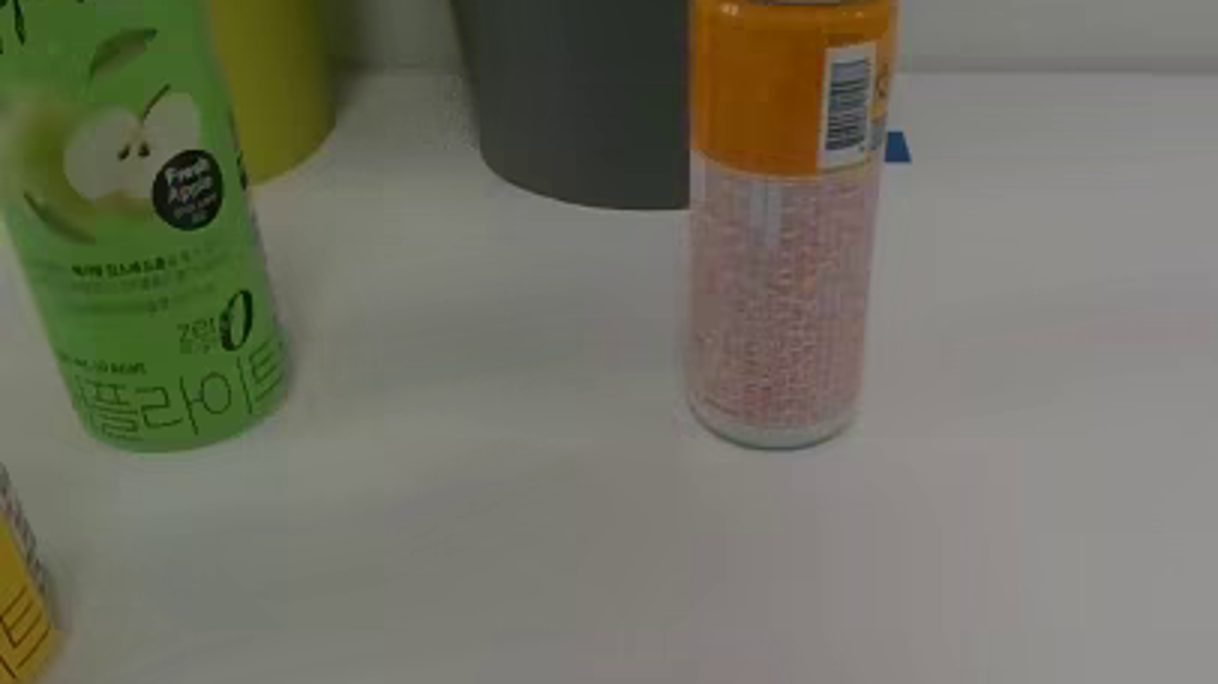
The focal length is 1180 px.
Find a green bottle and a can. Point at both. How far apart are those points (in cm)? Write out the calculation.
Green bottle: pixel (121, 181), depth ≈ 29.5 cm
Can: pixel (787, 67), depth ≈ 27.8 cm
Gap across the image ≈ 16.9 cm
Depth gap = 29.5 - 27.8 = 1.7 cm
Straight-line distance = √(gap across the image² + depth gap²) = √(16.9² + 1.7²) = 17.0 cm
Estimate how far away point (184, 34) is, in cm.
29.2
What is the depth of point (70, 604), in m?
0.292
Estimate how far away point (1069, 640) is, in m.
0.288
